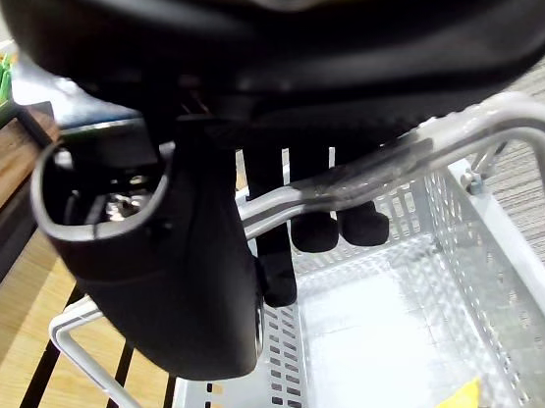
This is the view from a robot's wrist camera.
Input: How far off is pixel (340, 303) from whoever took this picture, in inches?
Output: around 15.3 in
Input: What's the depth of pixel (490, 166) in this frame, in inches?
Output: around 6.9 in
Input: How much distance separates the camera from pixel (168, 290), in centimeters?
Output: around 6.1 cm
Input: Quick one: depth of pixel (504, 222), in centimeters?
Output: around 17.2 cm
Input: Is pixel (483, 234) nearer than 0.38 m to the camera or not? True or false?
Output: true
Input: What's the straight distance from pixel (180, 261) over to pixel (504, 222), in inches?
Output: around 7.5 in
